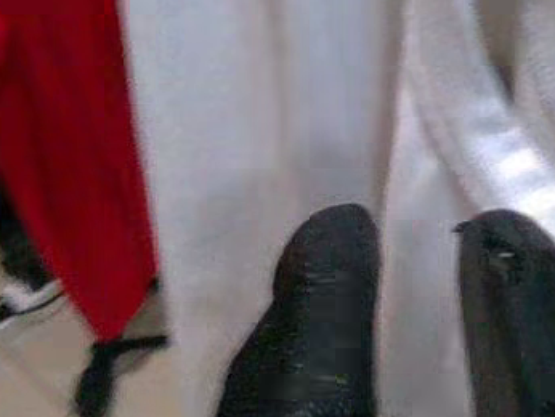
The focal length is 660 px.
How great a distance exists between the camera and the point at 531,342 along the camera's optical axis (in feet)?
0.208

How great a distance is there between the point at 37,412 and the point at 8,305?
0.180m

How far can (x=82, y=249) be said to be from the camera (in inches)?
35.96

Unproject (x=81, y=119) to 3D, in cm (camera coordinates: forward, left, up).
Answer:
(88.1, 25.0, 11.5)

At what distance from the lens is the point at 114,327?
96.8cm

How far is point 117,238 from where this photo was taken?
3.097 feet

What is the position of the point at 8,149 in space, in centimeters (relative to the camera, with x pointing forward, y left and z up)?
(81.4, 31.2, 6.9)

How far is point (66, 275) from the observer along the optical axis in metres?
0.899

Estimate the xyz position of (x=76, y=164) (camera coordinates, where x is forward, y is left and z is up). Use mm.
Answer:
(883, 256, 57)

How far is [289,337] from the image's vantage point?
6.6cm

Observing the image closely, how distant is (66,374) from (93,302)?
5.71 inches

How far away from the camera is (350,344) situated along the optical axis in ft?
0.216

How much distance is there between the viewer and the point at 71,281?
906 millimetres

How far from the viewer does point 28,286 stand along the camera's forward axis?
1075 millimetres
